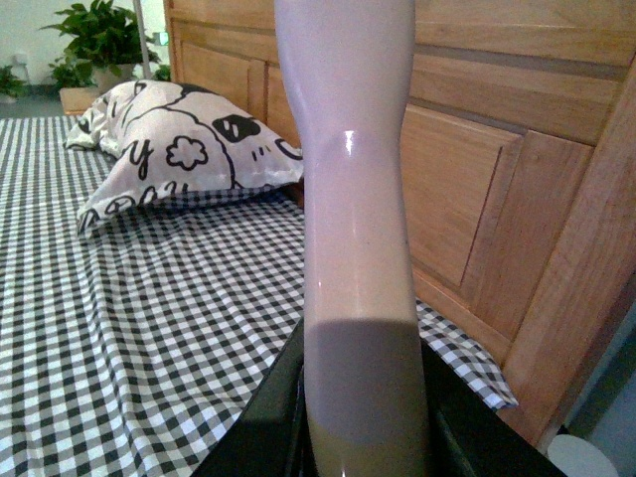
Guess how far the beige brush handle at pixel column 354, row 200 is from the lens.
Approx. 3.3 in
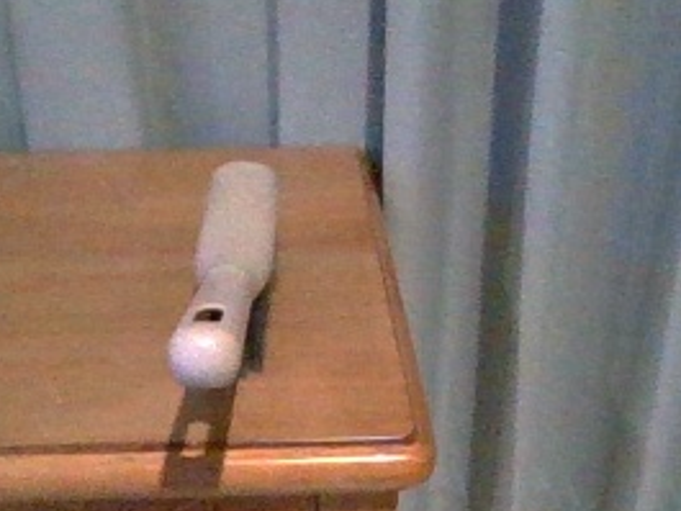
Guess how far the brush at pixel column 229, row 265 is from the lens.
Approx. 17.6 in
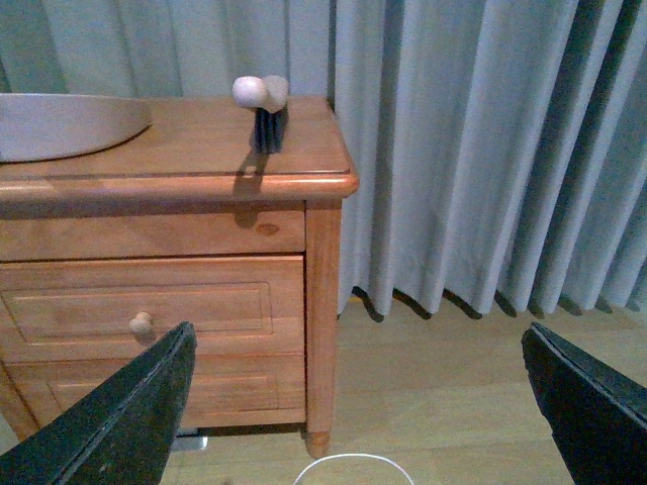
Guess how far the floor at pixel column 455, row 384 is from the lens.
Approx. 33.9 in
